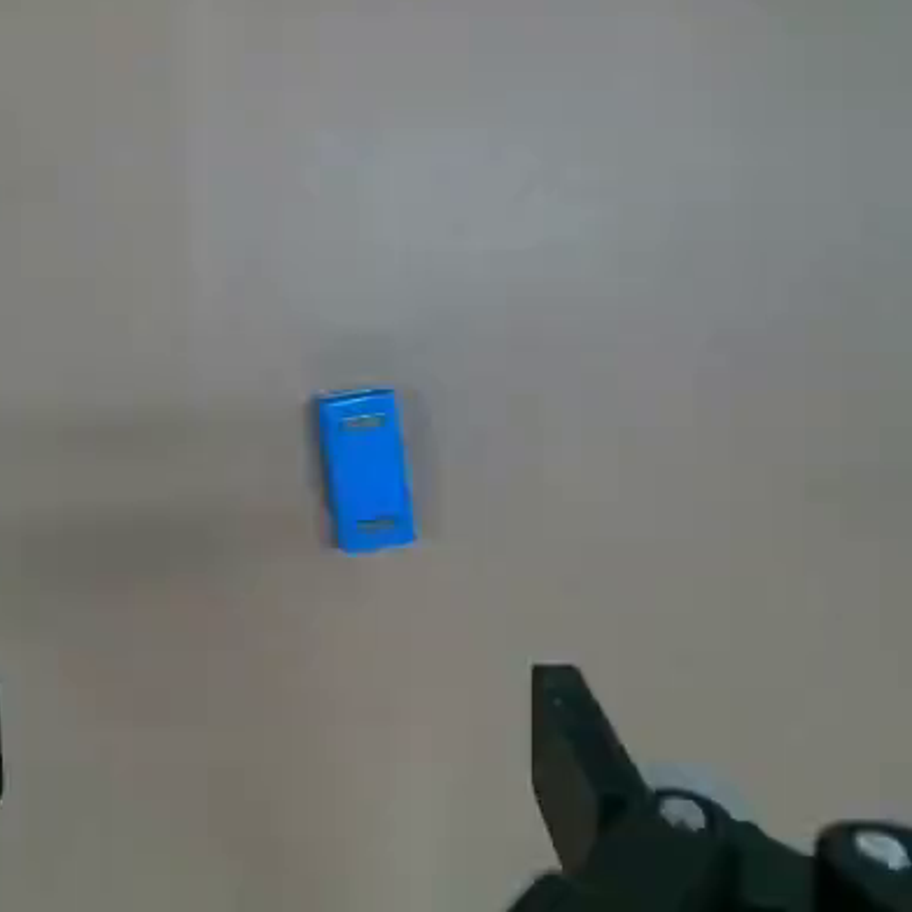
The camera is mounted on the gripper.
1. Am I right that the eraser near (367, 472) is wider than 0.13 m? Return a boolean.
false
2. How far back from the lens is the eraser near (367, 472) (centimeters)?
about 61.9 cm
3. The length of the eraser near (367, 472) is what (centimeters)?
about 11.3 cm
